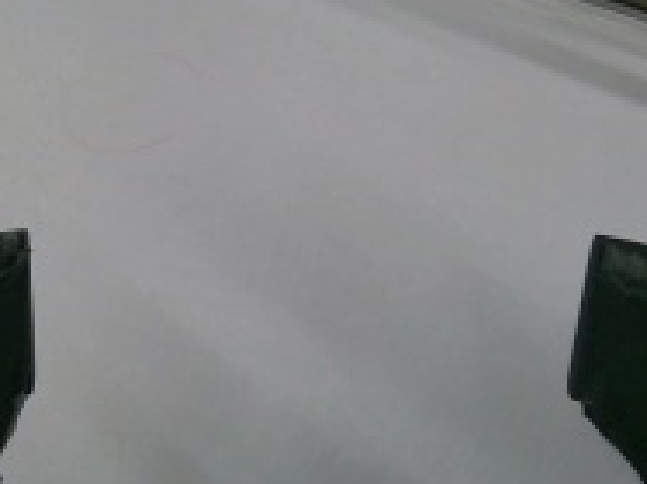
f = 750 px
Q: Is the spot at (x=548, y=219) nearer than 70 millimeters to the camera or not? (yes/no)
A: No.
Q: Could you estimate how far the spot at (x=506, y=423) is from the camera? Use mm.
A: Approximately 139 millimeters.
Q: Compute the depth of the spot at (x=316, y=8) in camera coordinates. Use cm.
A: Approximately 21.3 centimeters.
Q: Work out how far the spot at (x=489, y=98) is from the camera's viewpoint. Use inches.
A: Approximately 7.4 inches.
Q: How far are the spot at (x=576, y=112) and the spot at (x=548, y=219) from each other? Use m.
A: Approximately 0.033 meters.
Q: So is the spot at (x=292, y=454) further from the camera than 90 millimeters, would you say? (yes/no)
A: Yes.
